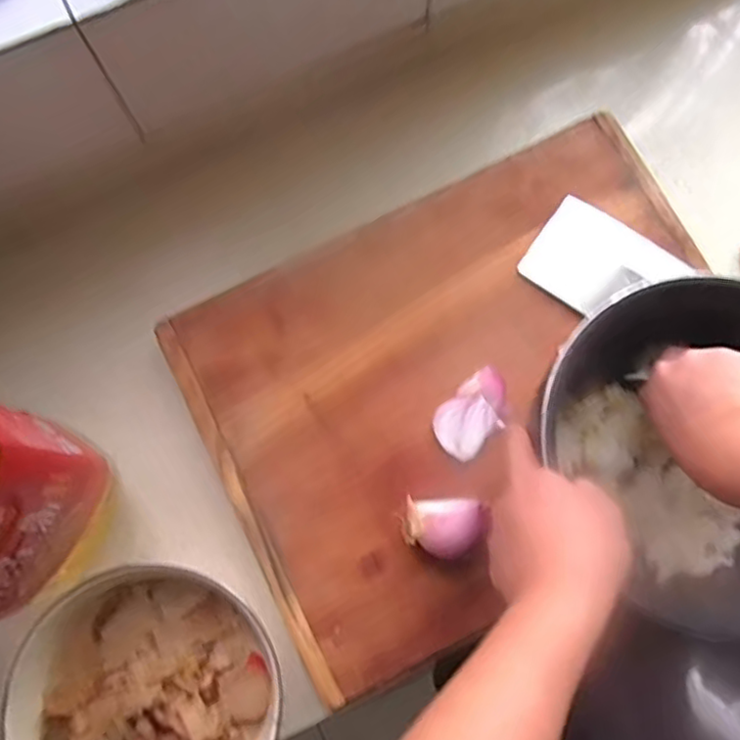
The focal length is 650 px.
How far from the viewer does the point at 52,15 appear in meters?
0.486

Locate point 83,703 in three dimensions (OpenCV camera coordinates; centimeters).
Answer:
(-21.6, 25.1, 49.2)

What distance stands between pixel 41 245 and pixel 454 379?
15.77 inches

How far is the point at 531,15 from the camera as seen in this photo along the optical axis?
670 millimetres

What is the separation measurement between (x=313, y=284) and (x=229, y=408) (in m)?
0.139

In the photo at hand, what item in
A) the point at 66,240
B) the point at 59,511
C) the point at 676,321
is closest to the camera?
the point at 59,511

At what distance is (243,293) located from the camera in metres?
0.605

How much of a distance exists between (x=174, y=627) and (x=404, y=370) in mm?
291

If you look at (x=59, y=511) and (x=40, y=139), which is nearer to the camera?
(x=59, y=511)

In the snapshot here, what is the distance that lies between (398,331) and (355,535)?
0.190 m

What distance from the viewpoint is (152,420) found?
624mm

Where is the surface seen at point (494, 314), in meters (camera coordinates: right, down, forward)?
(0.117, -0.052, 0.613)

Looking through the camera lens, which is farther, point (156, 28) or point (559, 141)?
point (559, 141)

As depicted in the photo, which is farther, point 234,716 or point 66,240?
point 66,240

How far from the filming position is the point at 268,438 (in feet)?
1.897

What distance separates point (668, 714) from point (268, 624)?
0.324 meters

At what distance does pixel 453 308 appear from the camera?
0.617m

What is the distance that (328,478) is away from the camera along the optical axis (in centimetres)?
57.1

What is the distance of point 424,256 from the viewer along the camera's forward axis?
623mm

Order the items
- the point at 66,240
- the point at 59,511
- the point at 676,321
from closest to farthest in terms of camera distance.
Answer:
1. the point at 59,511
2. the point at 676,321
3. the point at 66,240

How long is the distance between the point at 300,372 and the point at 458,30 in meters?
0.376

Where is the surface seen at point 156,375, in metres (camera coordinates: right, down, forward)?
(-0.207, 0.005, 0.632)

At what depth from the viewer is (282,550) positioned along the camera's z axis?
0.555 metres
